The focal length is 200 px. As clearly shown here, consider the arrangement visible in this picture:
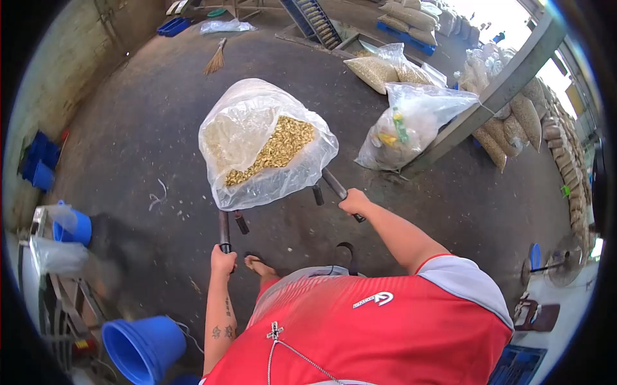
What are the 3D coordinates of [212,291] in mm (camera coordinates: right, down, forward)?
(-248, 269, 429)

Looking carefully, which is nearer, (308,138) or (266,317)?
(266,317)

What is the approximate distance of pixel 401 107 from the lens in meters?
1.005

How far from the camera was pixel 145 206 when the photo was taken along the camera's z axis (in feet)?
4.844

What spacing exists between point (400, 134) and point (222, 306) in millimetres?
1179

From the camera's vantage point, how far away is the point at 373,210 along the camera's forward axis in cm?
52.7

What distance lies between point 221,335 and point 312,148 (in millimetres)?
654

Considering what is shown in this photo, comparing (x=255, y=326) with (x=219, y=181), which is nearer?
(x=255, y=326)

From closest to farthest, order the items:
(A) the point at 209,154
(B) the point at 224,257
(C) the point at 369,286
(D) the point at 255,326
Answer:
(C) the point at 369,286
(D) the point at 255,326
(B) the point at 224,257
(A) the point at 209,154

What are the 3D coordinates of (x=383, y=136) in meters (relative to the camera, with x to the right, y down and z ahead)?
(0.496, -0.347, 1.183)

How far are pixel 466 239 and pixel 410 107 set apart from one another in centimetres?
154.4

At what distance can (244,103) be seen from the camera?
56.7 cm

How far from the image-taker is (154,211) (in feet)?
4.850

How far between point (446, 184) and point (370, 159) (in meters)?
0.947

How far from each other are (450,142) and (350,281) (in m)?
1.316

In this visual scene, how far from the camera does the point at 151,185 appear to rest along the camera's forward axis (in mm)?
1553

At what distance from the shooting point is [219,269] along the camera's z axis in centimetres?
47.1

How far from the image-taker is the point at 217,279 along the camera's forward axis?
1.478 feet

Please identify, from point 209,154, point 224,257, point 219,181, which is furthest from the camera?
point 219,181

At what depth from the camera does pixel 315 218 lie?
1.572 metres

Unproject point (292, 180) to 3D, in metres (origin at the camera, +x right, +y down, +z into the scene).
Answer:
(-0.047, -0.031, 0.691)

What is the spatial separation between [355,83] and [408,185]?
1316 mm

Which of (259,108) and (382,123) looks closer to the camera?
(259,108)
